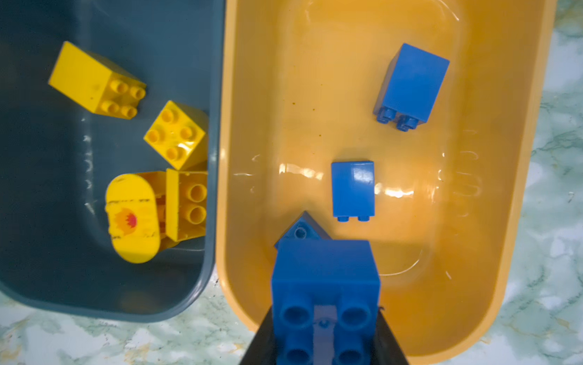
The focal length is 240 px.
distance between the yellow-orange tub at (255, 86) and the blue brick at (325, 269): 0.123m
distance between the spot at pixel (50, 284) and the spot at pixel (575, 68): 0.401m
distance between the spot at pixel (160, 339) and the spot at pixel (401, 295): 0.224m
distance between the spot at pixel (429, 317) and the spot at pixel (495, 85): 0.144m
measured depth of the blue brick at (325, 269): 0.073m
viewer distance to the spot at pixel (160, 339): 0.237m
farther item, the spot at pixel (401, 295) vs the spot at pixel (495, 85): the spot at pixel (401, 295)
